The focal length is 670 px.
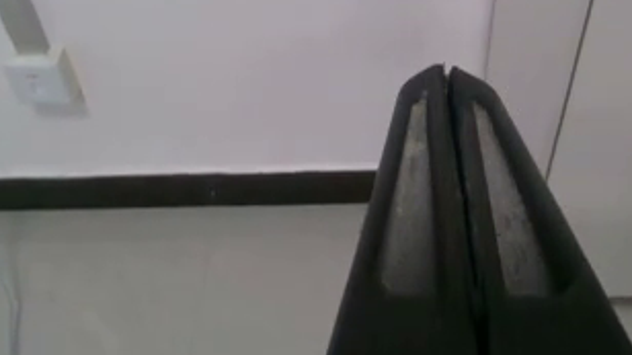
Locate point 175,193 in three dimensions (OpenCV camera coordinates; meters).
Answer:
(-0.185, 0.020, 0.915)

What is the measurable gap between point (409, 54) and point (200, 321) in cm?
40.7

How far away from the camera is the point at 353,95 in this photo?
2.610 ft

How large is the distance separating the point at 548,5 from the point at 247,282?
551 millimetres

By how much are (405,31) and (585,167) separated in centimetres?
27.7

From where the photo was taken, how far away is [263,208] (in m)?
0.933

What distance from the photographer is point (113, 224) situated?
928 millimetres

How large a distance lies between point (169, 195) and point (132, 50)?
0.233 m

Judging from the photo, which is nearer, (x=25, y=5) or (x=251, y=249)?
(x=25, y=5)

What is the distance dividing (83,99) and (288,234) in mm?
306

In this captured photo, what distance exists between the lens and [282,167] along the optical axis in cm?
88.8

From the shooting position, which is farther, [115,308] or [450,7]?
[115,308]

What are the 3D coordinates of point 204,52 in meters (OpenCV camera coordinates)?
(-0.124, -0.141, 0.754)

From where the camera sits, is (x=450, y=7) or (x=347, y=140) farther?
(x=347, y=140)

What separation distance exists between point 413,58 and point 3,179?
21.80 inches

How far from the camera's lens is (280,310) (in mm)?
839

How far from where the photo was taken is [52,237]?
920 mm

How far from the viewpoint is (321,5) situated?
0.703 m

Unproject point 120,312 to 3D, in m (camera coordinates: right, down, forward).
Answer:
(-0.235, 0.162, 0.851)

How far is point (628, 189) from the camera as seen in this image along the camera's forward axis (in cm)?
55.2

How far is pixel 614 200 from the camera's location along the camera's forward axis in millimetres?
564
